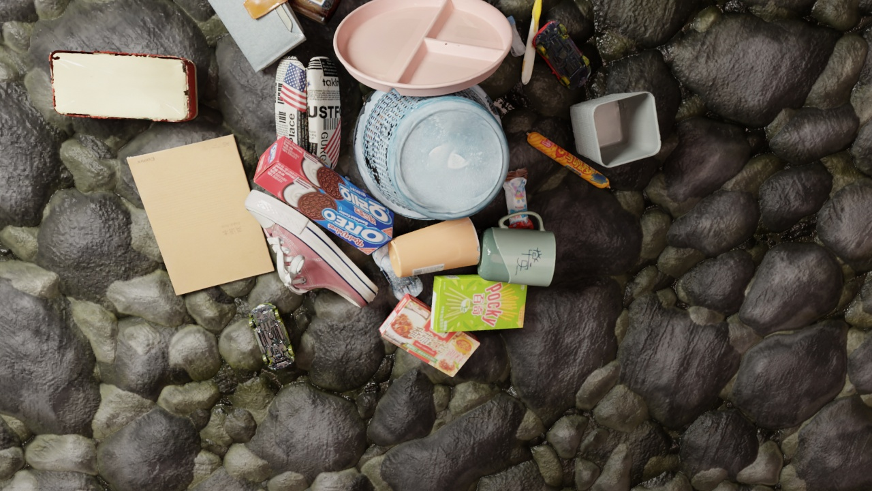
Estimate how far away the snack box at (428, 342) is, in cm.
99.3
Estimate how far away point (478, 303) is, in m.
0.966
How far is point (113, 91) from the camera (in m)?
0.783
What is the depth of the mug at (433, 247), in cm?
93.0
